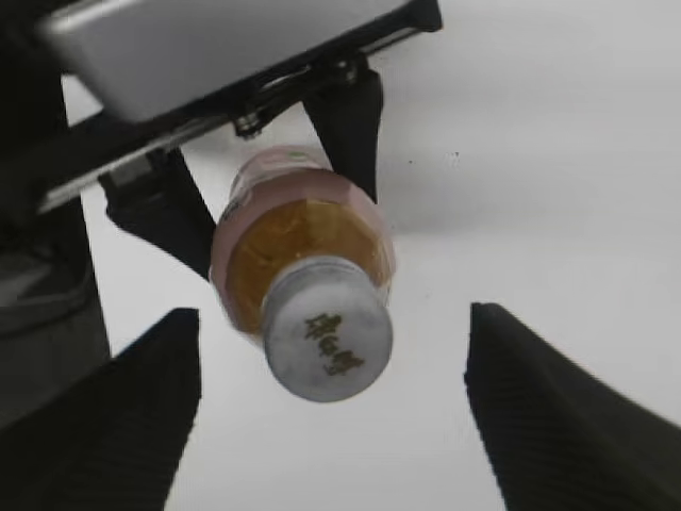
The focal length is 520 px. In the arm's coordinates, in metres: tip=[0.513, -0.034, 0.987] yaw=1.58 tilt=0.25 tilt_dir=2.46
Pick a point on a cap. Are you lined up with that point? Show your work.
Cap: pixel (328, 329)
Spot straight below the gripper: (338, 345)
Gap right in the image ≈ -0.003 m
Gap up in the image ≈ 0.007 m
Image right, in the arm's axes = (cos(yaw), sin(yaw)) = (cos(1.58), sin(1.58)) = (-0.009, 1.000)
Image up, in the arm's axes = (-sin(yaw), cos(yaw)) = (-1.000, -0.009)
Move = gap right × image right + gap up × image up = -0.003 × (-0.009, 1.000) + 0.007 × (-1.000, -0.009) = (-0.007, -0.003) m
New position = tip + move = (0.513, -0.034) + (-0.007, -0.003) = (0.506, -0.037) m
Distance to move = √((-0.007)² + (-0.003)²) = 0.008 m
Lined up (within 0.02 m)? 0.008 < 0.02, so yes
